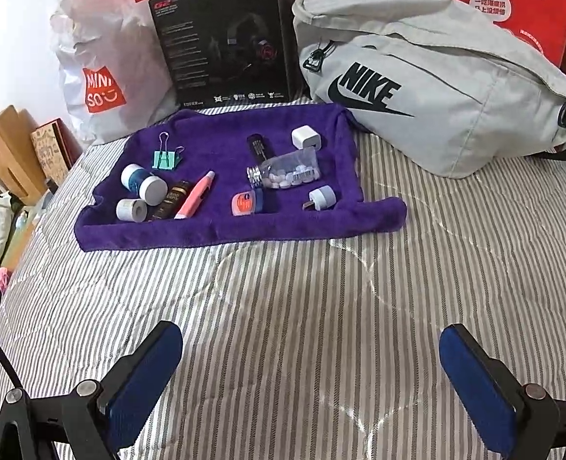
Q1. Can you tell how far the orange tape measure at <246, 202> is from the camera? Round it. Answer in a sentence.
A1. That's 0.32 m.

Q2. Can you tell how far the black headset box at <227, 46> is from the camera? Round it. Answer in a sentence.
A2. That's 0.41 m.

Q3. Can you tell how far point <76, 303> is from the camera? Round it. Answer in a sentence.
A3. That's 0.30 m.

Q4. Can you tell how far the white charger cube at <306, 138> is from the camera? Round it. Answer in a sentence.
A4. That's 0.37 m.

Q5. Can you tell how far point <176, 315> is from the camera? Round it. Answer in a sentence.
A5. That's 0.28 m.

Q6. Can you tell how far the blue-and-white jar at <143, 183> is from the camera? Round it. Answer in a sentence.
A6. That's 0.35 m.

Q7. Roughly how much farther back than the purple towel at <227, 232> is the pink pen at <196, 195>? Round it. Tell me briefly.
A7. by 0.05 m

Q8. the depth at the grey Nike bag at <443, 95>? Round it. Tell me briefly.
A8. 0.26 m.

